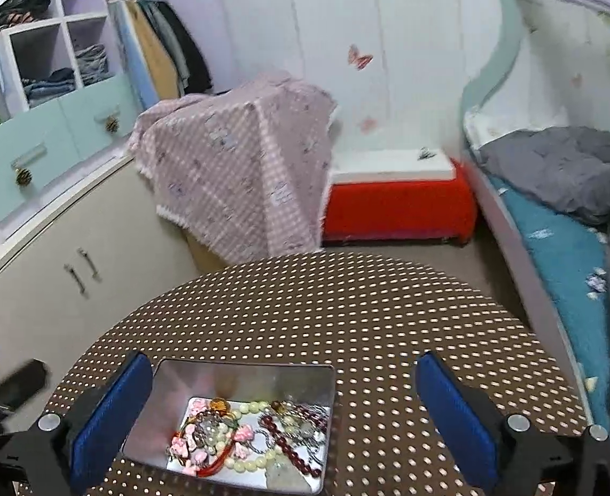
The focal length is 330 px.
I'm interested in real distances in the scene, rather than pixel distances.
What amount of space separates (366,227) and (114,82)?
1.226 metres

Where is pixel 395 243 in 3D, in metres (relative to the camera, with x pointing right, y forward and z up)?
(0.442, 1.582, 0.022)

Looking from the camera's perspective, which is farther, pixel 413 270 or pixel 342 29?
pixel 342 29

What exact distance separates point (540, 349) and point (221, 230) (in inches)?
41.42

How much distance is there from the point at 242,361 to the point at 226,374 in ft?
0.229

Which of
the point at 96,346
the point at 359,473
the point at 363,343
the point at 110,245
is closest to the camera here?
the point at 359,473

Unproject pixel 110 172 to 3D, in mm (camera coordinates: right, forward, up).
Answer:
(-598, 878, 242)

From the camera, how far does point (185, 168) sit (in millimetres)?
1054

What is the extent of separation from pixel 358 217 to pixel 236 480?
1.345m

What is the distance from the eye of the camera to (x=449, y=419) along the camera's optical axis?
8.1 centimetres

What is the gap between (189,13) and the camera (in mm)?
1241

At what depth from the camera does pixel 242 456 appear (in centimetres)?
21.8

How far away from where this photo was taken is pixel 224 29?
1302mm

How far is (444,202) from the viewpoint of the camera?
4.453ft

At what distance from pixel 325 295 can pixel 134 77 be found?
117.1 cm

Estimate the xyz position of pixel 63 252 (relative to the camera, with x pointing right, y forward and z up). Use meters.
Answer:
(-0.635, 0.702, -0.004)

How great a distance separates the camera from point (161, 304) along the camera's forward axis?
400 mm

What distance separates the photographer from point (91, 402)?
2.71 inches

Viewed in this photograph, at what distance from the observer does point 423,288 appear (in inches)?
13.72

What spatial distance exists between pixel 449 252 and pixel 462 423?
153.5cm

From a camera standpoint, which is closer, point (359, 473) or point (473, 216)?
point (359, 473)

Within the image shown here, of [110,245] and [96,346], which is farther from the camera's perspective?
[110,245]

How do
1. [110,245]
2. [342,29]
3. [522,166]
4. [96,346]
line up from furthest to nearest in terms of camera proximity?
1. [342,29]
2. [522,166]
3. [110,245]
4. [96,346]
